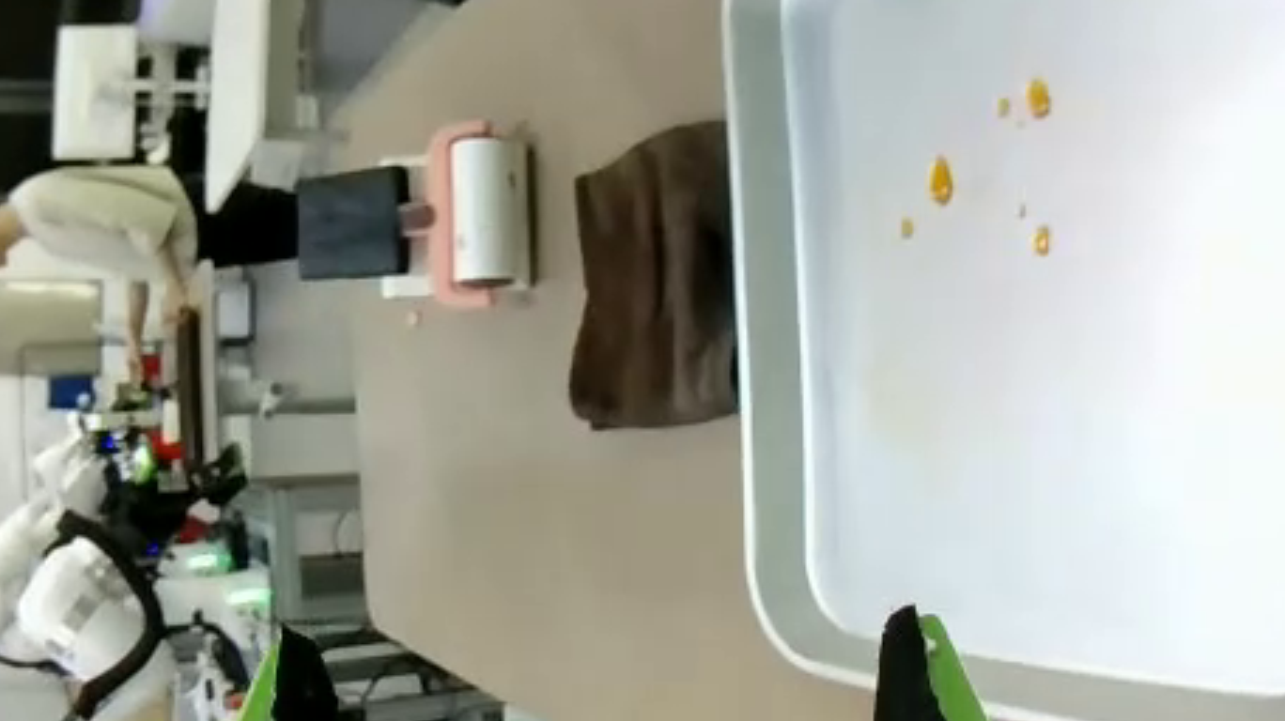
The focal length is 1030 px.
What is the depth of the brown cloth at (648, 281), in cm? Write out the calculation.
True size ≈ 16.3 cm
Opposite edges: (644, 141), (654, 425)
Apparent size = sqrt((654 - 644)^2 + (425 - 141)^2) = 284 px
Distance = focal length * true size / apparent size = 1030 * 16.3 / 284 = 59.1 cm
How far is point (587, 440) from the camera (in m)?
0.684
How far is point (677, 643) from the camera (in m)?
0.584
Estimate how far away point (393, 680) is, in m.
2.277
